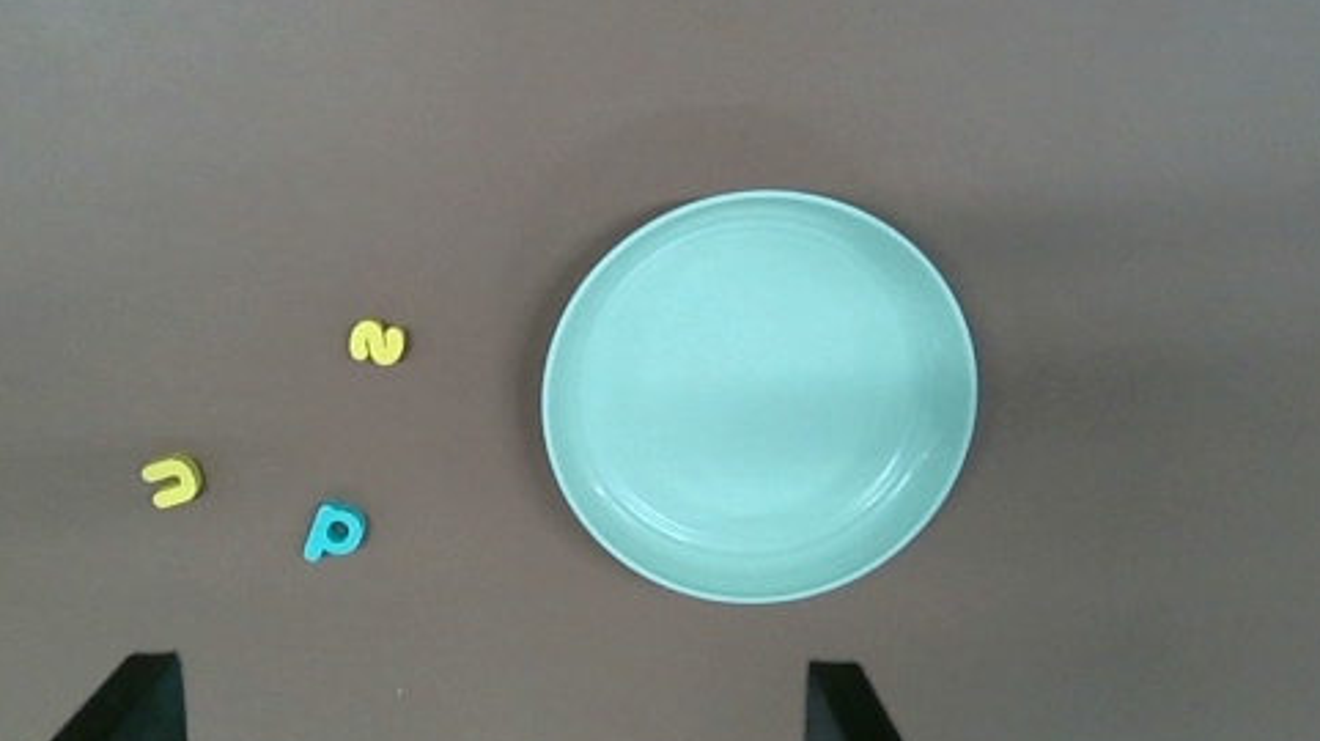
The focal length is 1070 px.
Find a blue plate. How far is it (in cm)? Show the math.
Position in the image: (761, 374)
Opposite edges: (544, 397), (975, 397)
Size in pixels = 975 − 544 = 431 px
True size ≈ 19.8 cm
Depth = focal length × true size / size in pixels = 1070 × 19.8 / 431 = 49.2 cm
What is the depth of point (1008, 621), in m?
0.535
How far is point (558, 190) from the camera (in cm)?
48.9
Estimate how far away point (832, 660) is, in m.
0.541
